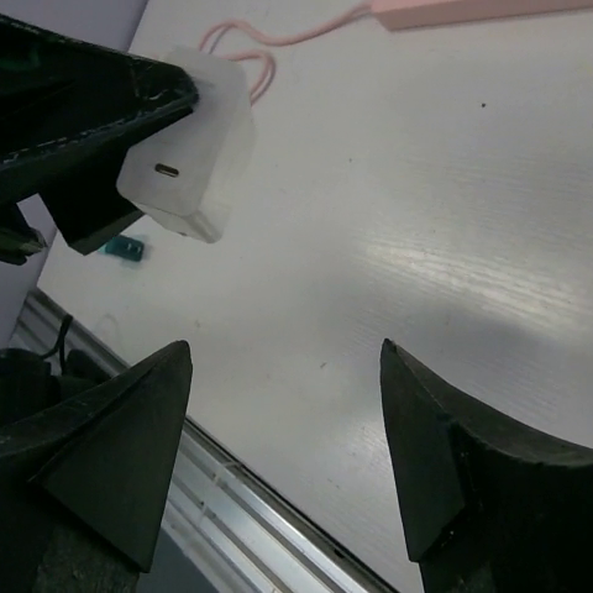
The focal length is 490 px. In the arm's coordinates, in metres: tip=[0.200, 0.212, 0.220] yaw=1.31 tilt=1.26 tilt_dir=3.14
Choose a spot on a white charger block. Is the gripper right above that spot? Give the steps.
White charger block: pixel (182, 173)
Where the gripper would land: (499, 399)
Error right in the picture: about -0.020 m
Error up in the picture: about 0.057 m
Picture right, in the arm's axes = (cos(yaw), sin(yaw)) = (cos(1.31), sin(1.31)) = (0.258, 0.966)
Picture up, in the arm's axes = (-sin(yaw), cos(yaw)) = (-0.966, 0.258)
Move = error right * picture right + error up * picture up = -0.020 * (0.258, 0.966) + 0.057 * (-0.966, 0.258) = (-0.060, -0.005) m
Target = tip + move = (0.200, 0.212) + (-0.060, -0.005) = (0.140, 0.207) m
Length of the move = sqrt((-0.060)^2 + (-0.005)^2) = 0.060 m
Lined up (within 0.02 m)? 0.060 >= 0.02, so no
